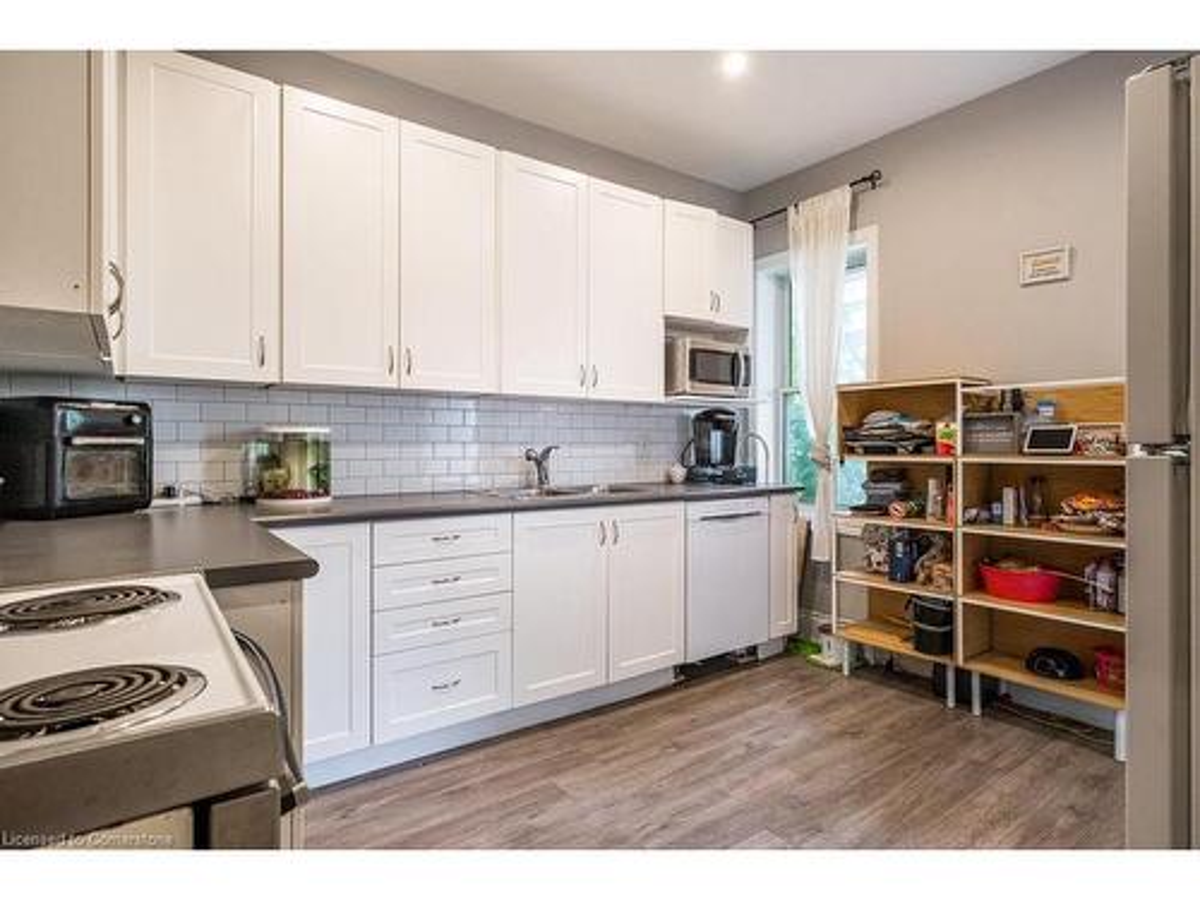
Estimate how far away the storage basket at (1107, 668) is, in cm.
232.5
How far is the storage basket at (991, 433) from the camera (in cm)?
258.0
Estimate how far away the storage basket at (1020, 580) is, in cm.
251.5
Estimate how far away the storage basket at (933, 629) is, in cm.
270.1
